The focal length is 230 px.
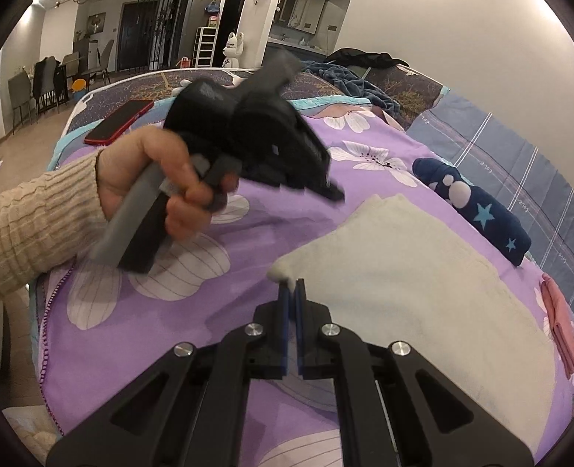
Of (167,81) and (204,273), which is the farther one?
(167,81)

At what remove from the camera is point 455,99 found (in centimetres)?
75.7

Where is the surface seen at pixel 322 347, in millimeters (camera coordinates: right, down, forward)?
(13, 43, 77)

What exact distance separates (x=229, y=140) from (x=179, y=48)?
14.900 feet

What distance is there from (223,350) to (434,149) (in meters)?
1.014

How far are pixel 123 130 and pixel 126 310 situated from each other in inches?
13.12

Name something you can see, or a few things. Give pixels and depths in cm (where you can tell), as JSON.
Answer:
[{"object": "folded cream garment", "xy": [418, 273], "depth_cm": 19.7}, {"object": "purple bedspread", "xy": [141, 325], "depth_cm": 12.2}, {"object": "pink cloth", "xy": [561, 321]}]

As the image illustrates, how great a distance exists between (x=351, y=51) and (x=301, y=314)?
161.5 cm

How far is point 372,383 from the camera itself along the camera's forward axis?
0.175 ft

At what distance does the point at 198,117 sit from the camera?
0.113 metres

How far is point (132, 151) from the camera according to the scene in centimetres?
10.6

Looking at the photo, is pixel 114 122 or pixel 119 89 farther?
pixel 119 89

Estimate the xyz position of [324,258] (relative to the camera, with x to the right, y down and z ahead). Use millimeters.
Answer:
(30, 20, 178)

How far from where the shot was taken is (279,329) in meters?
0.086

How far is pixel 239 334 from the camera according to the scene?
78mm

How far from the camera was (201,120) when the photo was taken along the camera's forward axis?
0.381 feet

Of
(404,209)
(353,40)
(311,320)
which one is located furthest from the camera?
(353,40)

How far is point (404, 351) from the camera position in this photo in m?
0.066
